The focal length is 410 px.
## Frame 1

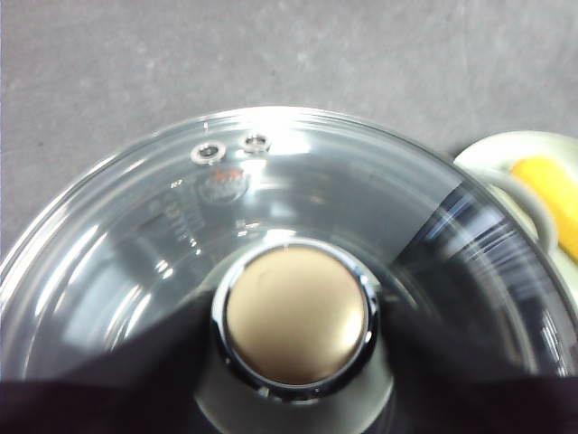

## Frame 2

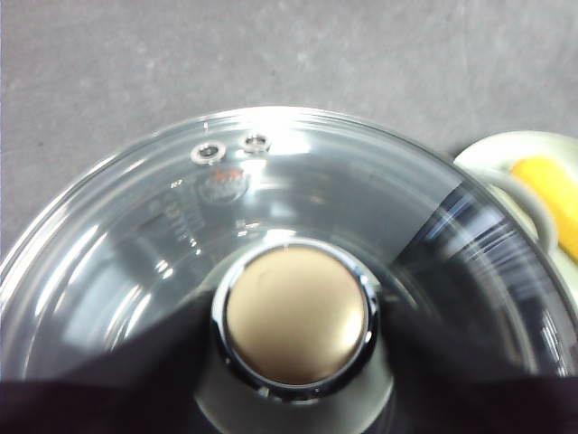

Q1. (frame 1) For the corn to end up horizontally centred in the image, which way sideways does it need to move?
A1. left

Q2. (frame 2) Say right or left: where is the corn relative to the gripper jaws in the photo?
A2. right

